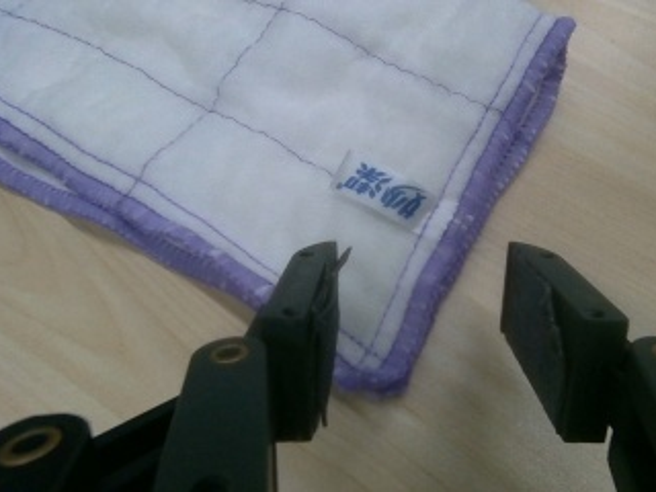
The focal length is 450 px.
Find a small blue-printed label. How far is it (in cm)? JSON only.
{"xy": [367, 183], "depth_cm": 13.5}
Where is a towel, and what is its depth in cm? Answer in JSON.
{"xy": [247, 128], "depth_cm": 15.0}
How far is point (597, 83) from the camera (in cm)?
15.5
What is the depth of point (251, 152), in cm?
14.6
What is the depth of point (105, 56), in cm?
16.4
